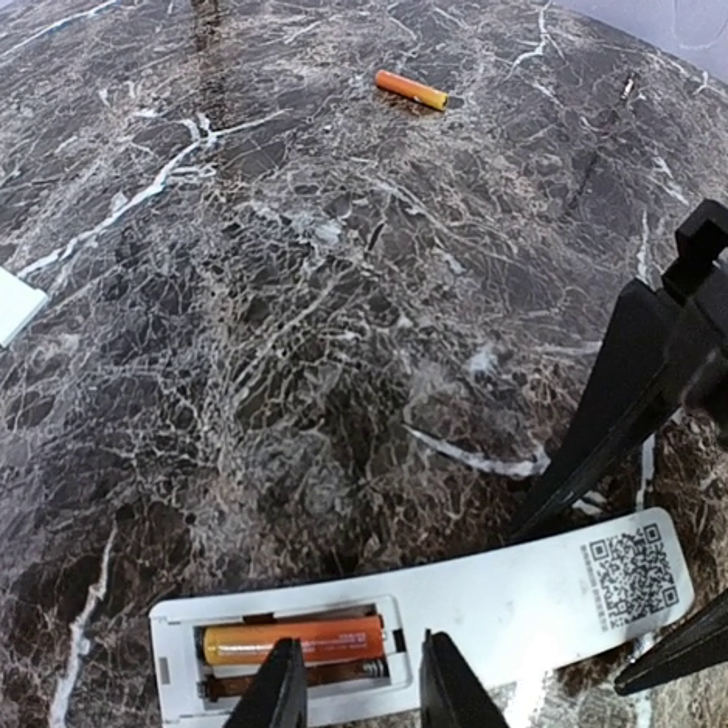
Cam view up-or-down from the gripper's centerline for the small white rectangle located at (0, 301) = up
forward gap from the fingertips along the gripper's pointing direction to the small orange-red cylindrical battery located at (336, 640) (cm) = 1.6
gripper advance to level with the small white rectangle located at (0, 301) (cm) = 11.1
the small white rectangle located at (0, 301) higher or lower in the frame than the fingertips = higher
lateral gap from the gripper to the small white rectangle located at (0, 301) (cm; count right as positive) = -14.1
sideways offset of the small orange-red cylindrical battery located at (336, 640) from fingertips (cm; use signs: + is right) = -0.6
